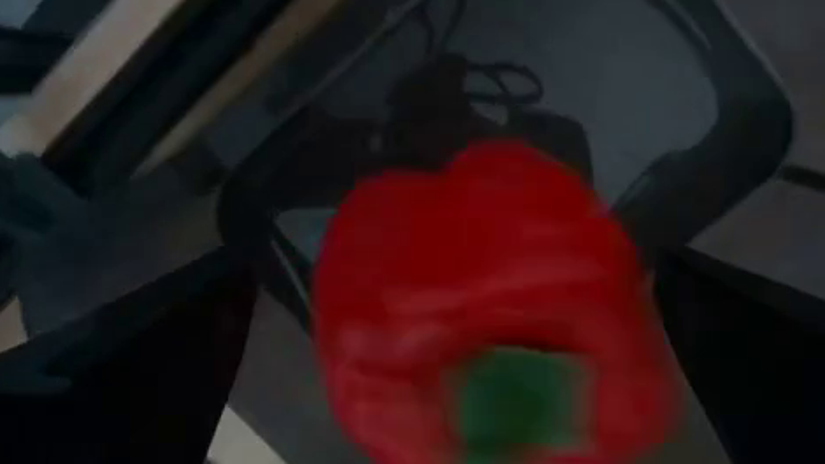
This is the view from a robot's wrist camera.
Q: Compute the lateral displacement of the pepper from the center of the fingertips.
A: Roughly 0.003 m to the right for the pepper.
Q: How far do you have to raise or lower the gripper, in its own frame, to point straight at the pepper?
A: 0.007 m down in the wrist view.
